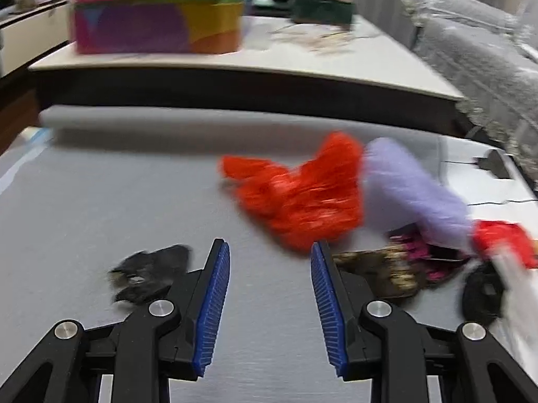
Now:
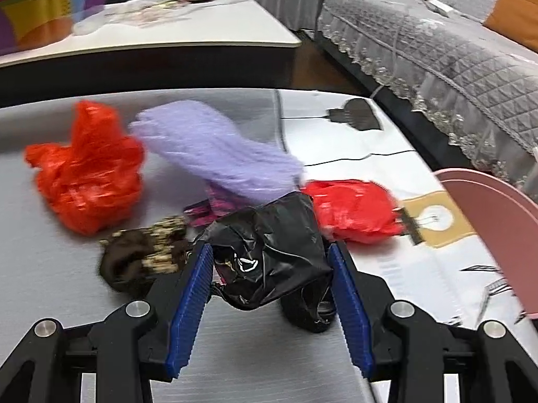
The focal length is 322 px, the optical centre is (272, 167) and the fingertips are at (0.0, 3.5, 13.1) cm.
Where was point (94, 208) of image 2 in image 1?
[329, 230]
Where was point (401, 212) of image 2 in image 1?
[533, 250]
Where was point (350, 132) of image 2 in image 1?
[492, 179]
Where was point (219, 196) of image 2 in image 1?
[427, 228]
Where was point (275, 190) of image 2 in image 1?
[465, 226]
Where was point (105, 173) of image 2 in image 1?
[345, 200]
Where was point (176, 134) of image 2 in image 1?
[401, 172]
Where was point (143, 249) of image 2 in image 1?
[374, 268]
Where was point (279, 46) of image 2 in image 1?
[448, 98]
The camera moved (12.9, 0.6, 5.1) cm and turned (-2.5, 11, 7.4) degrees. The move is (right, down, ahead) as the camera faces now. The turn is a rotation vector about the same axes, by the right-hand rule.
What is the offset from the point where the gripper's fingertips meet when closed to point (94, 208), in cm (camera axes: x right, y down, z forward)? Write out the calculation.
In image 1: (329, 230)
Lens distortion: too large to triangulate
Estimated depth ~ 20.3 cm
Right of the camera ~ -12.6 cm
Down from the camera ~ 2.9 cm
From the fingertips = (right, down, depth) - fingertips = (-12.6, 2.9, 20.3) - (0.0, 3.5, 13.1) = (-12.6, -0.6, 7.2) cm
Would closing now pinch that exact spot? no
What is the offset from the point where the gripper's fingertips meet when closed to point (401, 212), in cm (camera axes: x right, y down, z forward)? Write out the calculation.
In image 1: (533, 250)
Lens distortion: too large to triangulate
Estimated depth ~ 26.6 cm
Right of the camera ~ 11.4 cm
Down from the camera ~ 3.9 cm
From the fingertips = (right, down, depth) - fingertips = (11.4, 3.9, 26.6) - (0.0, 3.5, 13.1) = (11.4, 0.4, 13.5) cm
Would closing now pinch that exact spot? no
